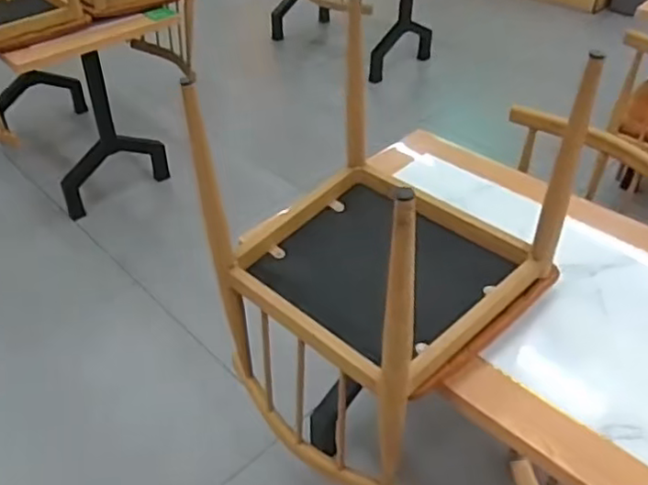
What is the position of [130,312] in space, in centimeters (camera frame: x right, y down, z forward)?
(-60.8, 21.9, 193.9)

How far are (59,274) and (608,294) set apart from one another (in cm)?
151.7

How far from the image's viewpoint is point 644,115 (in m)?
2.09

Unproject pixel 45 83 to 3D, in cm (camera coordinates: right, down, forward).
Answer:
(-122.5, -69.7, 264.1)

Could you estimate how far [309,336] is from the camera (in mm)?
987

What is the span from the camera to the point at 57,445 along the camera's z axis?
165.0cm

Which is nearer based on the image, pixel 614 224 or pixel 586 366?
pixel 586 366

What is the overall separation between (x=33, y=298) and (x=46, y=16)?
0.88 meters

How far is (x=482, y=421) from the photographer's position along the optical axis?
955 mm

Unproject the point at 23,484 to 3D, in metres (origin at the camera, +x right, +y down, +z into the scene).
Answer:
(-0.761, 0.612, 1.557)

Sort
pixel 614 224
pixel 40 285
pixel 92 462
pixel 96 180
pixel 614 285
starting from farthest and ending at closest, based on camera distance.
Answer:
pixel 96 180 → pixel 40 285 → pixel 92 462 → pixel 614 224 → pixel 614 285

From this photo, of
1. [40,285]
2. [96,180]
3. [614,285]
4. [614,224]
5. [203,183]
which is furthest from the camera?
[96,180]

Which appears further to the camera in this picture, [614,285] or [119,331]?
[119,331]

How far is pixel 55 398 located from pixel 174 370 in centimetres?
34.1

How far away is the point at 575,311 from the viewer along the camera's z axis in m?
1.07

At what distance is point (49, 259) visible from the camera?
6.179ft

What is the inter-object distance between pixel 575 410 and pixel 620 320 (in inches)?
6.48

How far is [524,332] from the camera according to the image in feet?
3.51

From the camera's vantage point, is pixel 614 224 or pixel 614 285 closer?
pixel 614 285

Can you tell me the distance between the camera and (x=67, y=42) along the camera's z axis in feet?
6.69

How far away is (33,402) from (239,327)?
90.5 centimetres

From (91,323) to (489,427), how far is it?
4.384 ft

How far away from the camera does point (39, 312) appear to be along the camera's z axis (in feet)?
6.06
